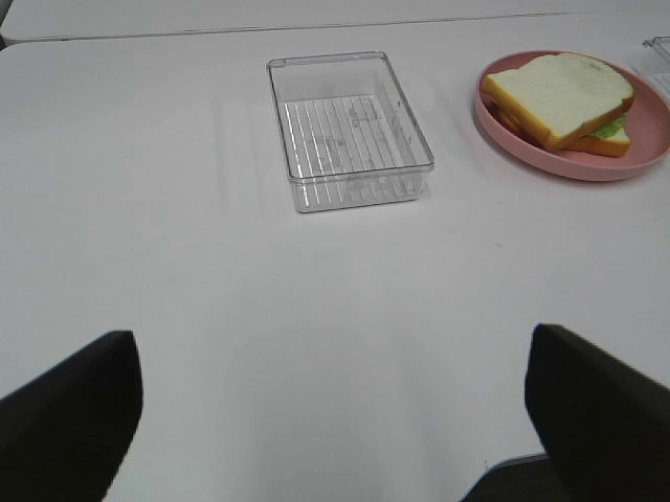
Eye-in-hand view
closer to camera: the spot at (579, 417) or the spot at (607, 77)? The spot at (579, 417)
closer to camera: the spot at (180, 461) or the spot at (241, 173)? The spot at (180, 461)
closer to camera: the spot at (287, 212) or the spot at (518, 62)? The spot at (287, 212)
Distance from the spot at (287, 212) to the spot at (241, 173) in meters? Approx. 0.071m
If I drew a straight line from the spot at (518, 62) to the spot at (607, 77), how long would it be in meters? Approx. 0.104m
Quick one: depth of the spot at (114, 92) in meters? Approx. 0.592m
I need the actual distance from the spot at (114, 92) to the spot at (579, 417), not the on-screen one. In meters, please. Approx. 0.605m
